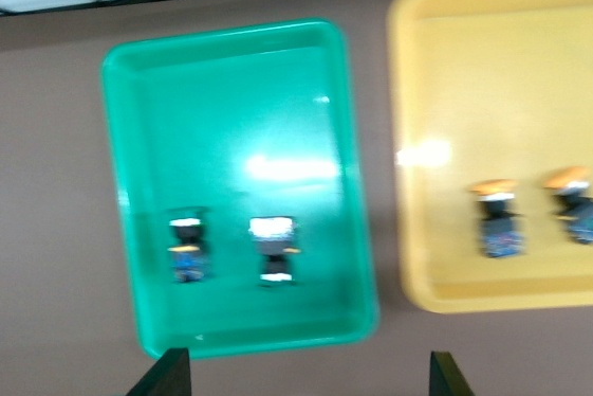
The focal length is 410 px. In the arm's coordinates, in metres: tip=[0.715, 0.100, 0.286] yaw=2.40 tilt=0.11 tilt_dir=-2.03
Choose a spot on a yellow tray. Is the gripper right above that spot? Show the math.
Yellow tray: at (526, 77)
Where the gripper would land: (336, 263)
Offset right in the picture: about 0.205 m
Offset up in the picture: about 0.195 m
Picture right, in the arm's axes = (cos(yaw), sin(yaw)) = (cos(2.40), sin(2.40)) = (-0.737, 0.675)
Picture up, in the arm's axes = (-sin(yaw), cos(yaw)) = (-0.675, -0.737)
Move = offset right * picture right + offset up * picture up = 0.205 * (-0.737, 0.675) + 0.195 * (-0.675, -0.737) = (-0.283, -0.005) m
New position = tip + move = (0.715, 0.100) + (-0.283, -0.005) = (0.432, 0.095) m
Length of the move = sqrt((-0.283)^2 + (-0.005)^2) = 0.283 m
Lined up (within 0.02 m)? 0.283 >= 0.02, so no
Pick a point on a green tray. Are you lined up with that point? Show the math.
Green tray: at (230, 121)
Where the gripper would land: (336, 263)
Offset right in the picture: about -0.113 m
Offset up in the picture: about 0.156 m
Picture right, in the arm's axes = (cos(yaw), sin(yaw)) = (cos(2.40), sin(2.40)) = (-0.737, 0.675)
Picture up, in the arm's axes = (-sin(yaw), cos(yaw)) = (-0.675, -0.737)
Move = offset right * picture right + offset up * picture up = -0.113 * (-0.737, 0.675) + 0.156 * (-0.675, -0.737) = (-0.022, -0.191) m
New position = tip + move = (0.715, 0.100) + (-0.022, -0.191) = (0.693, -0.091) m
Length of the move = sqrt((-0.022)^2 + (-0.191)^2) = 0.192 m
Lined up (within 0.02 m)? 0.192 >= 0.02, so no
